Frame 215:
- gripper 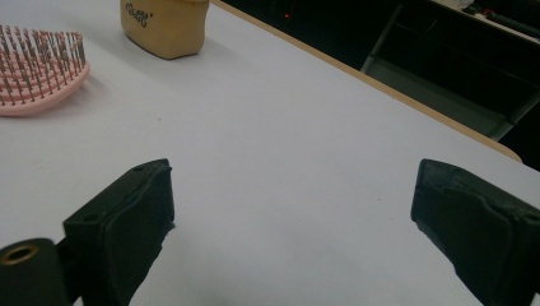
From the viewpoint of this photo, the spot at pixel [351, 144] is 26.0 cm away.
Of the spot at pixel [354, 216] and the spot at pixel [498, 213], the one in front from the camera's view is the spot at pixel [498, 213].
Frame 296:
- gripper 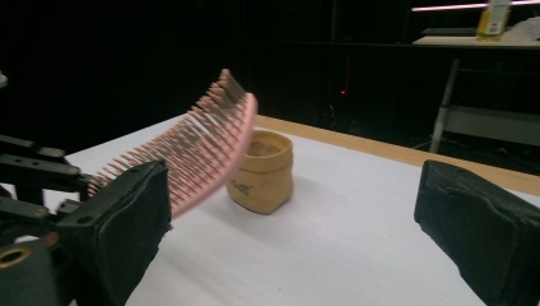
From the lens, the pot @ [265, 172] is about 29.6 cm away.
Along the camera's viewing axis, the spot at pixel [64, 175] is 19.8 cm out.
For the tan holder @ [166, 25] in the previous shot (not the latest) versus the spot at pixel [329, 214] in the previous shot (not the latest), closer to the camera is the spot at pixel [329, 214] in the previous shot (not the latest).
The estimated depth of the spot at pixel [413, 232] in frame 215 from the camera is 19.7 cm.
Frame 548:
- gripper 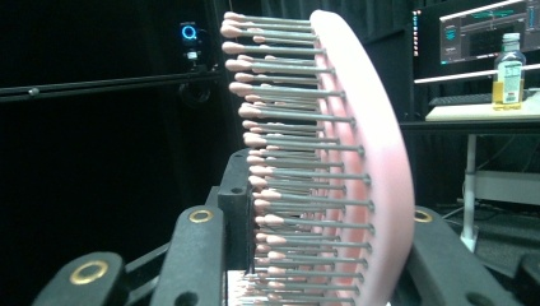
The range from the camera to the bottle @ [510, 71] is 91.7 cm.
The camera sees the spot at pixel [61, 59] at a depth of 90.7 cm.
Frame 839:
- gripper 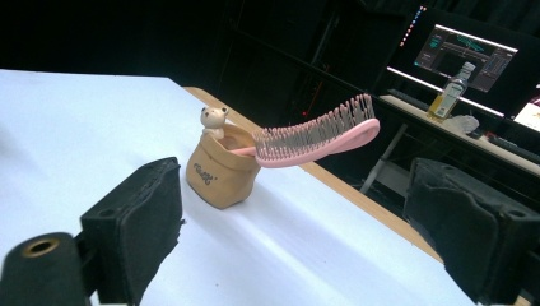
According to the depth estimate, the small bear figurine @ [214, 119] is 30.2 cm from the camera.
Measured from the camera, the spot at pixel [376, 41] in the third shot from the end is 160.4 cm away.
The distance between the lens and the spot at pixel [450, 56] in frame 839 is 138.8 cm.
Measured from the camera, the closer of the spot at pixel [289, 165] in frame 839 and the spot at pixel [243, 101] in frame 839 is the spot at pixel [289, 165] in frame 839.
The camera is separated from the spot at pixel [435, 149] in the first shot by 30.3 cm.
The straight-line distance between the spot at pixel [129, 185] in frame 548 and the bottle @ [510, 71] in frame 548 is 143.2 cm.
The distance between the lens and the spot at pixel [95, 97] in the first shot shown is 20.5 cm.
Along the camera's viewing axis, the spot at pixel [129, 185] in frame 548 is 110.0 cm out.
